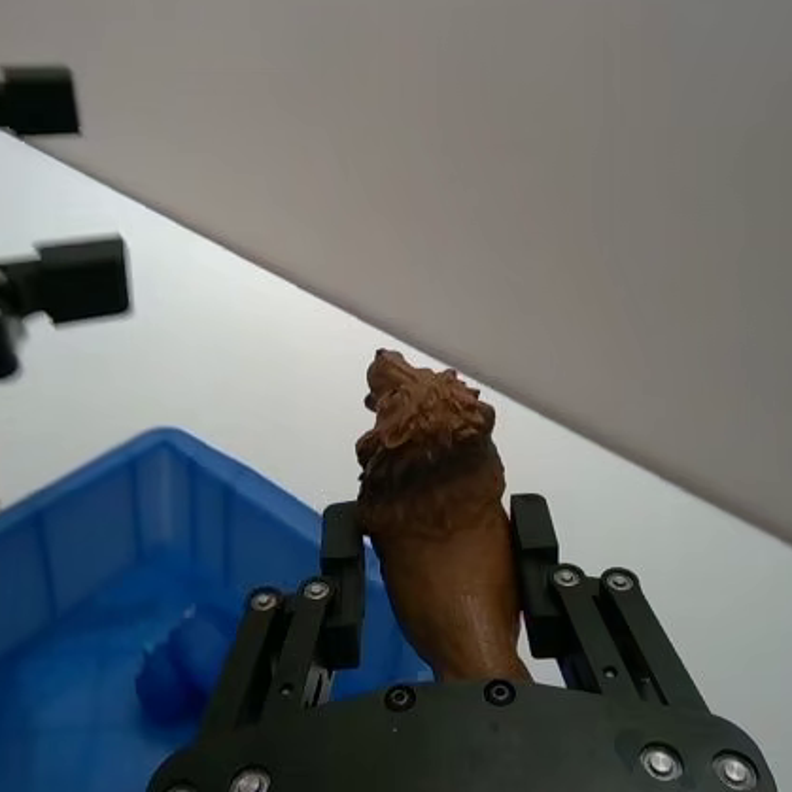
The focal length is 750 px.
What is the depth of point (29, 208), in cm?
64.9
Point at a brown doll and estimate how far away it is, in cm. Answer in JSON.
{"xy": [431, 516], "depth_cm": 15.5}
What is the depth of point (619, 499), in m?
0.461
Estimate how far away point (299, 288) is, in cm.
63.2
